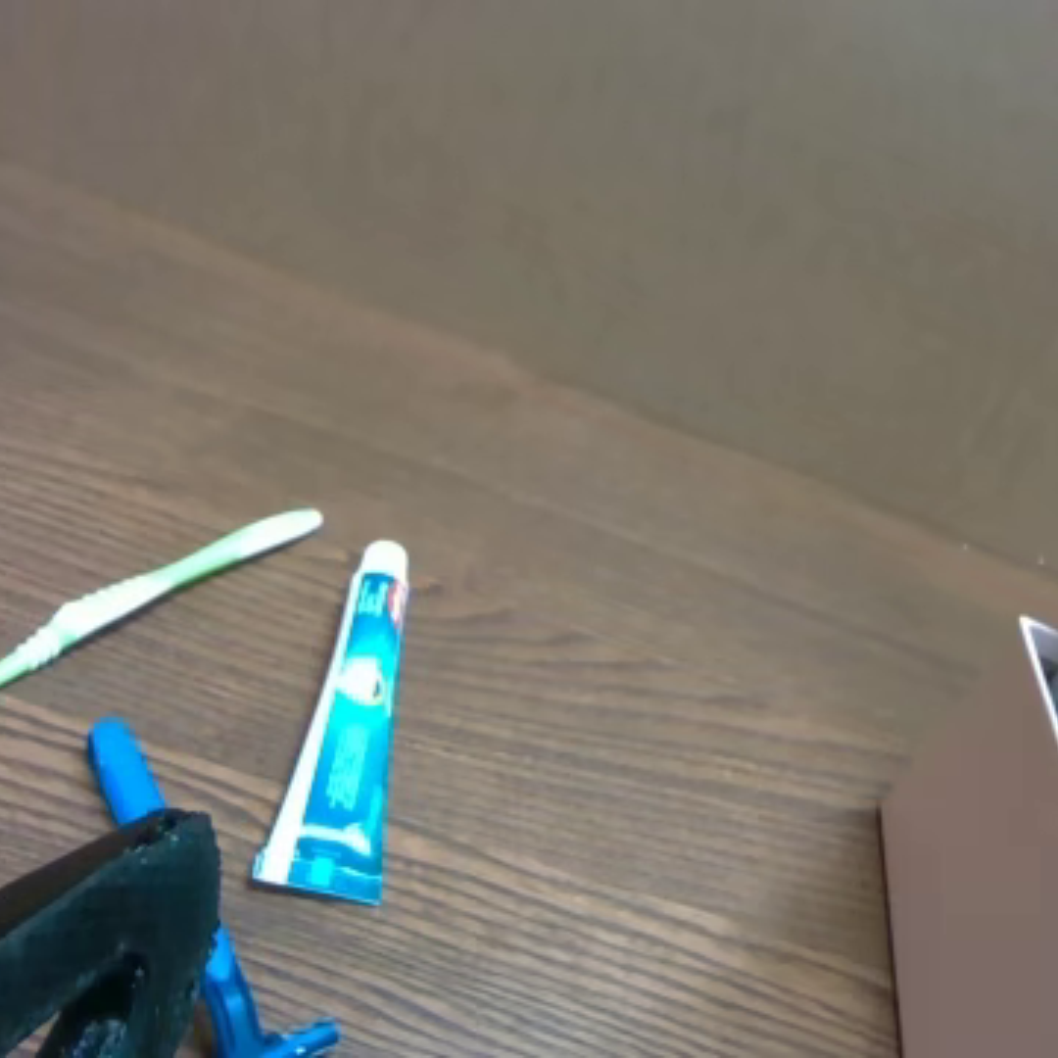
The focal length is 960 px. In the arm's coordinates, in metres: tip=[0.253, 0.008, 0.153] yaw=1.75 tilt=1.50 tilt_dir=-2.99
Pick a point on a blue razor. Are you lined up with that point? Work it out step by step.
Blue razor: at (119, 765)
Where the gripper would land if lowered vertically: below the picture
Offset right in the picture ≈ -0.092 m
Offset up in the picture ≈ 0.120 m
Picture right, in the arm's axes = (cos(yaw), sin(yaw)) = (cos(1.75), sin(1.75)) = (-0.178, 0.984)
Picture up, in the arm's axes = (-sin(yaw), cos(yaw)) = (-0.984, -0.178)
Move = offset right × picture right + offset up × picture up = -0.092 × (-0.178, 0.984) + 0.120 × (-0.984, -0.178) = (-0.102, -0.112) m
Target = tip + move = (0.253, 0.008) + (-0.102, -0.112) = (0.151, -0.104) m
Length of the move = √((-0.102)² + (-0.112)²) = 0.151 m
Lined up (within 0.02 m)? 0.151 ≥ 0.02, so no
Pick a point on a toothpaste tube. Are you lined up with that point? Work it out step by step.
Toothpaste tube: at (321, 856)
Where the gripper would land if lowered vertically: below the picture
Offset right in the picture ≈ -0.034 m
Offset up in the picture ≈ 0.113 m
Picture right, in the arm's axes = (cos(yaw), sin(yaw)) = (cos(1.75), sin(1.75)) = (-0.178, 0.984)
Picture up, in the arm's axes = (-sin(yaw), cos(yaw)) = (-0.984, -0.178)
Move = offset right × picture right + offset up × picture up = -0.034 × (-0.178, 0.984) + 0.113 × (-0.984, -0.178) = (-0.105, -0.054) m
Target = tip + move = (0.253, 0.008) + (-0.105, -0.054) = (0.148, -0.046) m
Length of the move = √((-0.105)² + (-0.054)²) = 0.118 m
Lined up (within 0.02 m)? 0.118 ≥ 0.02, so no
